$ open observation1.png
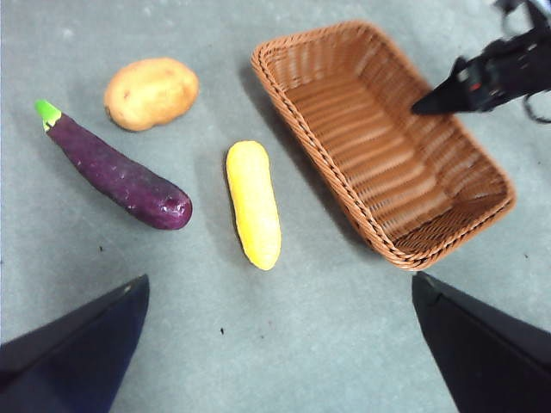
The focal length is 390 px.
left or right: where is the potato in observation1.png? left
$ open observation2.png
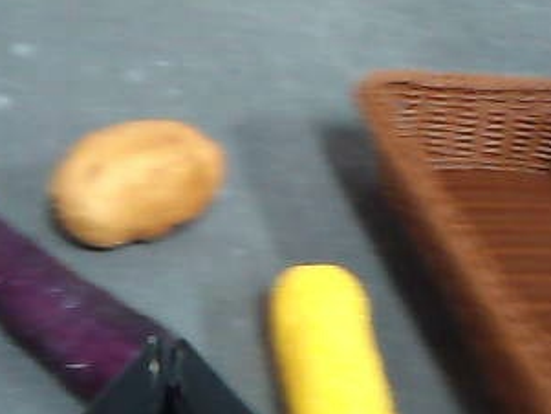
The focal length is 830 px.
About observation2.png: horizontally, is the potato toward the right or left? left
